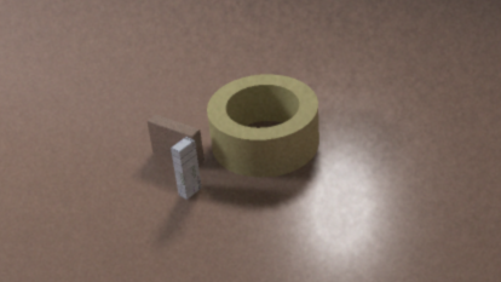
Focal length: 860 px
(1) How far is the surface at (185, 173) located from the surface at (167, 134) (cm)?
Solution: 6.6 cm
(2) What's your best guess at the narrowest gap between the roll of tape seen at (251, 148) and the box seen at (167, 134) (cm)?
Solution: 1.1 cm
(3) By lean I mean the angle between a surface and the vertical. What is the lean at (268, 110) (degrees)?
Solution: 0 deg
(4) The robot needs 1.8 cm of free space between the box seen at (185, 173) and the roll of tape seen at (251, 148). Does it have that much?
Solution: yes
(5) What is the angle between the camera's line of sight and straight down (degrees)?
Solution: 52 deg
